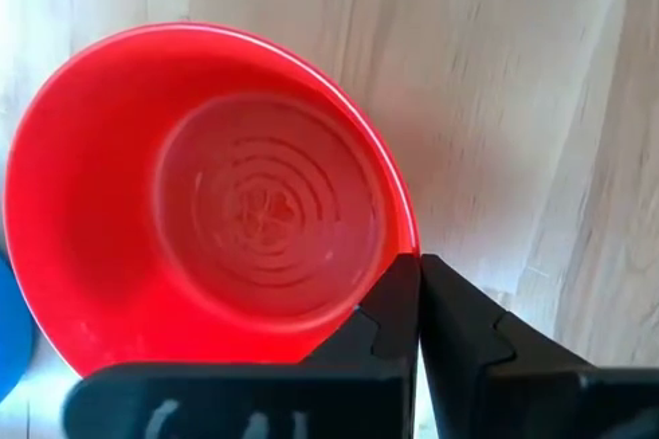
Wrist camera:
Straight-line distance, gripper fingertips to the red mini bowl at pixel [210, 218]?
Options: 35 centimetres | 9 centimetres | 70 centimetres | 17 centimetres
9 centimetres
